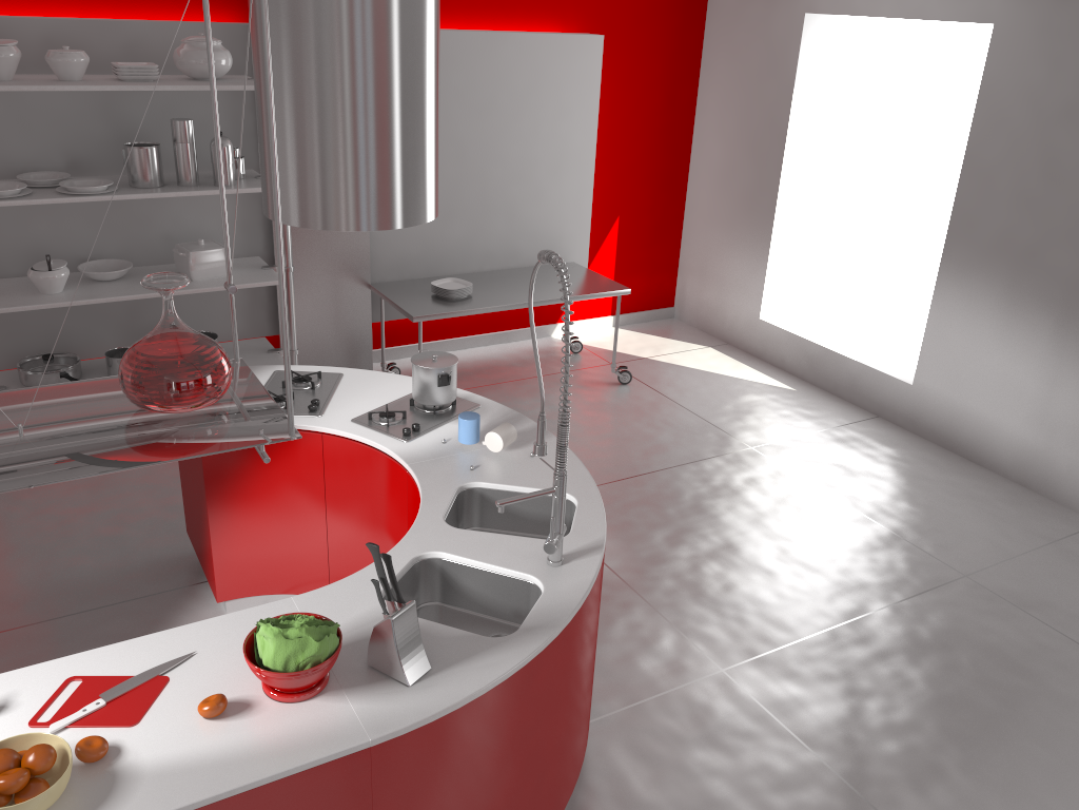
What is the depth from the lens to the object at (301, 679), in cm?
224.2
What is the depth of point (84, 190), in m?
4.61
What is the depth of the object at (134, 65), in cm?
462.6
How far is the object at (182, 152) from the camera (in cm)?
480.6
